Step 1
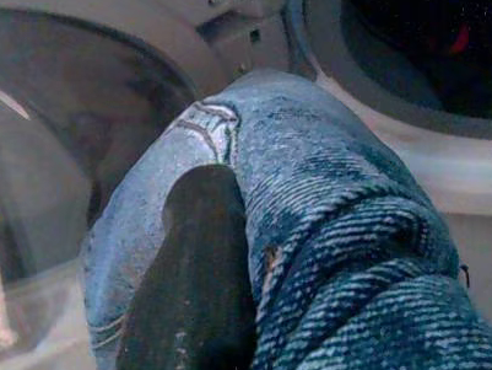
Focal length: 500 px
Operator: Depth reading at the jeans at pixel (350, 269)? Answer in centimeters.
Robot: 6.2
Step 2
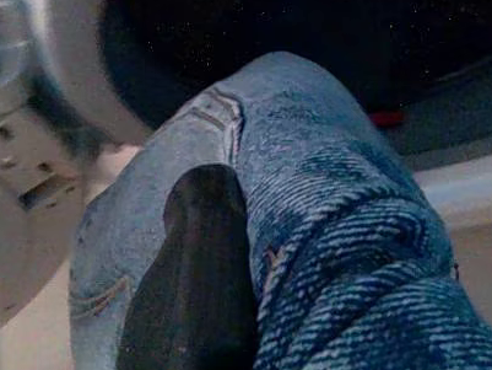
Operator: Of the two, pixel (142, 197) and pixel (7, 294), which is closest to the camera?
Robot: pixel (142, 197)
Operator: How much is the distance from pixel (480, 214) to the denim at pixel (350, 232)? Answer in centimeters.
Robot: 43.3
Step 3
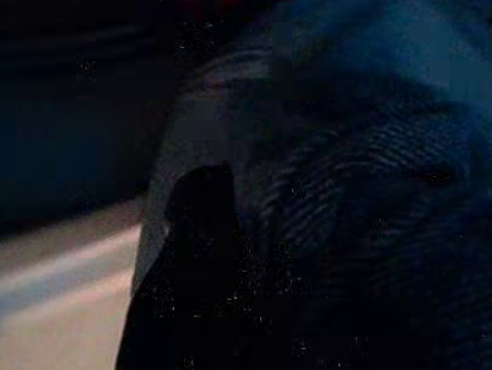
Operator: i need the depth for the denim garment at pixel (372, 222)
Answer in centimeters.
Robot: 5.8
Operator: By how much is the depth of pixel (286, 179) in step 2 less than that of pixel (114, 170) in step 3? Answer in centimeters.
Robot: 9.3
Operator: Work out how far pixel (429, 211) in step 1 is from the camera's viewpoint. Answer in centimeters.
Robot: 7.0
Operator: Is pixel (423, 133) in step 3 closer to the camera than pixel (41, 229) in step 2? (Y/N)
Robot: Y
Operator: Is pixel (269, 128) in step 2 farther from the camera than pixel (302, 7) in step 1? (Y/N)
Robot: N
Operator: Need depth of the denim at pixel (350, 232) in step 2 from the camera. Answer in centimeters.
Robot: 6.2
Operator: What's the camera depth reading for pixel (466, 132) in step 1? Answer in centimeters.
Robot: 45.7
